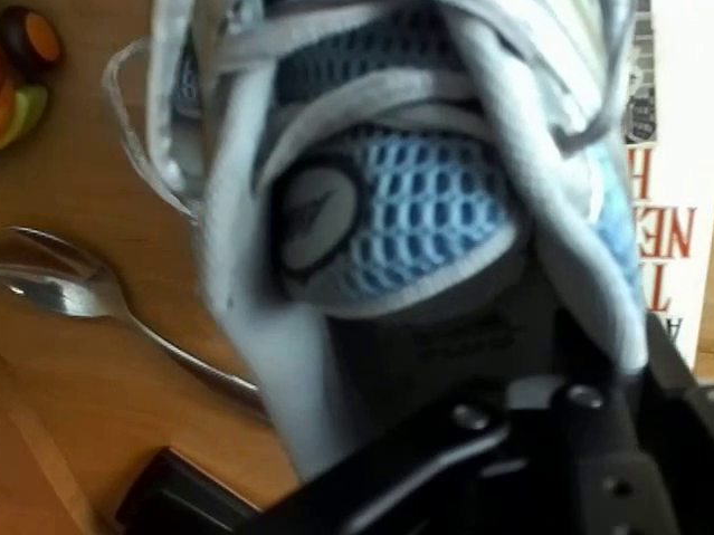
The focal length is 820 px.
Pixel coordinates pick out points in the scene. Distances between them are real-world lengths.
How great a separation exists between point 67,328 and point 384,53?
346 millimetres

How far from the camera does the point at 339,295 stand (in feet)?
0.413

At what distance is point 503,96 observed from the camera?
11.4 cm

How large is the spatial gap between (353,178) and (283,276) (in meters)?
0.024

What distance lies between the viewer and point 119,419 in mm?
445

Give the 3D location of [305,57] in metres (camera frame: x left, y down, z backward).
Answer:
(0.007, -0.032, -0.126)

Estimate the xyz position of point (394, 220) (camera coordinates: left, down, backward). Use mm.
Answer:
(-6, -7, -118)

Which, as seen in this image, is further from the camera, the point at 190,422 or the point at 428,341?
the point at 190,422

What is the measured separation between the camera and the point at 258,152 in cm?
12.8

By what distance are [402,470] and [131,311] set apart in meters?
0.335

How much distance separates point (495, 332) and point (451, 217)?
0.114ft

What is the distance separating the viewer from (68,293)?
0.408 meters

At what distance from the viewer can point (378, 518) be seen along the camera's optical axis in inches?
3.88

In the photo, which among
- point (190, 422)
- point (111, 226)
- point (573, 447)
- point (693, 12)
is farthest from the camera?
point (190, 422)

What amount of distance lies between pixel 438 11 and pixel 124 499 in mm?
389

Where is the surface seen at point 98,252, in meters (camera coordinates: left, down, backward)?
(0.122, -0.007, -0.412)

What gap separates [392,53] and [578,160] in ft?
0.105

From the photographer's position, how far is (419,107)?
120mm

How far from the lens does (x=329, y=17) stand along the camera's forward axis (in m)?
0.122

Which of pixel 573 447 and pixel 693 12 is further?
pixel 693 12

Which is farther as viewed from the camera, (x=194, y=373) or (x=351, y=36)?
(x=194, y=373)

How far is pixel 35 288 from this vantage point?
40.7 cm

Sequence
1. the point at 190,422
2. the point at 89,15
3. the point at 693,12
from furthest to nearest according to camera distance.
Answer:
the point at 190,422 → the point at 89,15 → the point at 693,12
